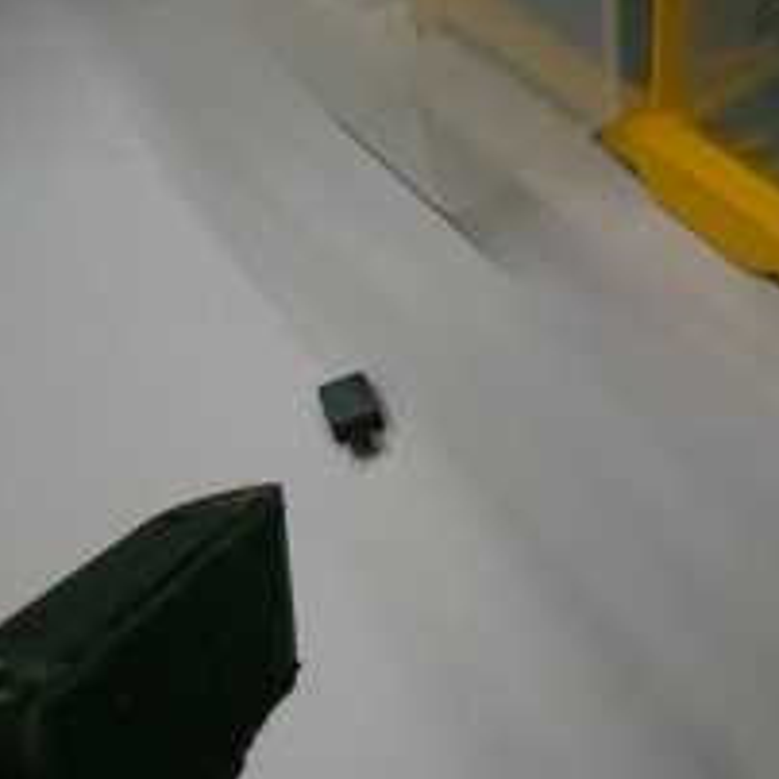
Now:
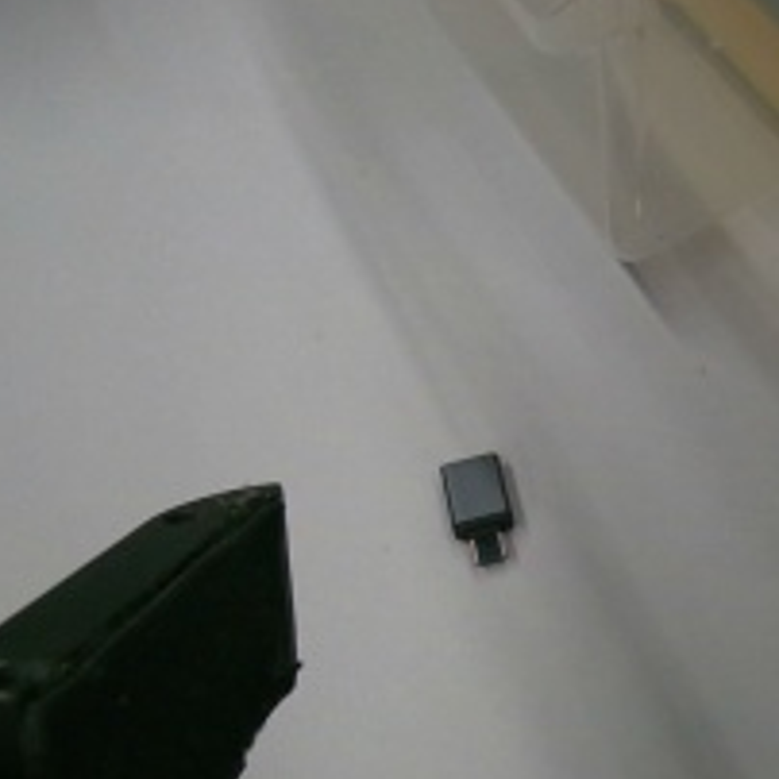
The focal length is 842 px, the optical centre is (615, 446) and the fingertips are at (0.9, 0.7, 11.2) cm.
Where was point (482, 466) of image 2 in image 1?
[351, 384]
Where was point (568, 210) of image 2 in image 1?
[407, 198]
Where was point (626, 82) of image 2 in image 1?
[411, 44]
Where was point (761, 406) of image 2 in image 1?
[582, 315]
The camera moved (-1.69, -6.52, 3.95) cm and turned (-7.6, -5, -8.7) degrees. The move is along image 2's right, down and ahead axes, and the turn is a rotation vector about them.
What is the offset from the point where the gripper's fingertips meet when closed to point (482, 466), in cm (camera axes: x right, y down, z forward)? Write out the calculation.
Same point in image 1: (351, 384)
Lens distortion: small
With the camera's turn undone = (351, 384) rotated by (7.6, 5, 8.7) degrees = (446, 239)
Shift in y = 239 - 466 = -227 px
Pixels from centre = 239 - 446 = -207 px
Depth = (focal length × move down - pixels from centre × move ahead) / shift = (842 × (-6.52) - (-207) × 3.95) / (-227) = (-5489.84 - (-817.65)) / (-227) = -4672.19 / (-227) = 20.6 cm
Right of the camera = (x - centre x) × depth / focal length = (482 - 615) × 20.6 / 842 = -3.3 cm
Down from the camera = (y - centre y) × depth / focal length = (466 - 446) × 20.6 / 842 = 0.5 cm
Offset = (right, down, depth) - fingertips = (-3.3, 0.5, 20.6) - (0.9, 0.7, 11.2) = (-4.2, -0.2, 9.4) cm
Would closing now pinch that exact spot? no
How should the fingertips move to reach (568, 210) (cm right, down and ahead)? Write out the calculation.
Same point in image 1: (407, 198)
Lens distortion: small
With the camera's turn undone = (407, 198) rotated by (7.6, 5, 8.7) degrees = (524, 52)
Shift in y = 52 - 210 = -158 px
Pixels from centre = 52 - 446 = -394 px
Depth = (focal length × move down - pixels from centre × move ahead) / shift = (842 × (-6.52) - (-394) × 3.95) / (-158) = (-5489.84 - (-1556.3)) / (-158) = -3933.54 / (-158) = 24.9 cm
Right of the camera = (x - centre x) × depth / focal length = (568 - 615) × 24.9 / 842 = -1.4 cm
Down from the camera = (y - centre y) × depth / focal length = (210 - 446) × 24.9 / 842 = -7.0 cm
Offset = (right, down, depth) - fingertips = (-1.4, -7.0, 24.9) - (0.9, 0.7, 11.2) = (-2.3, -7.7, 13.7) cm
Would closing now pinch that exact spot? no
